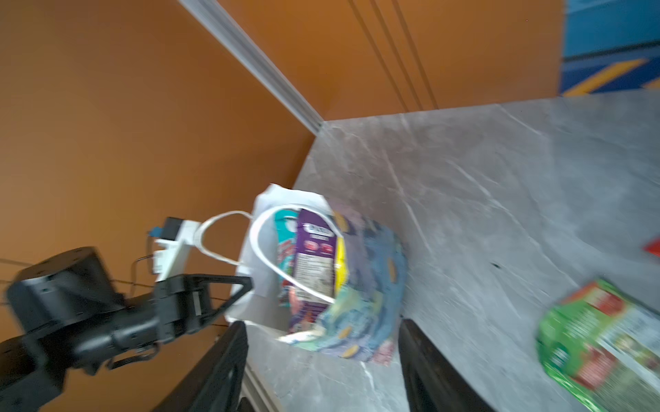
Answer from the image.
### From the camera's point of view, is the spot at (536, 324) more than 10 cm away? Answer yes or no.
yes

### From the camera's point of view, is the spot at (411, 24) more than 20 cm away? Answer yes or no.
yes

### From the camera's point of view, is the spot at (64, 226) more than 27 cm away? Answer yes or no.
yes

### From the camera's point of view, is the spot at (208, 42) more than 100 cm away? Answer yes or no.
no

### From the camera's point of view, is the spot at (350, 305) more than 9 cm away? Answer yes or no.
yes

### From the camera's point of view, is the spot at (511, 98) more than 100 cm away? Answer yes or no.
no

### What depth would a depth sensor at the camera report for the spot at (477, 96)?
46.7 cm

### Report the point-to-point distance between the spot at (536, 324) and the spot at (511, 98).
36.7 cm

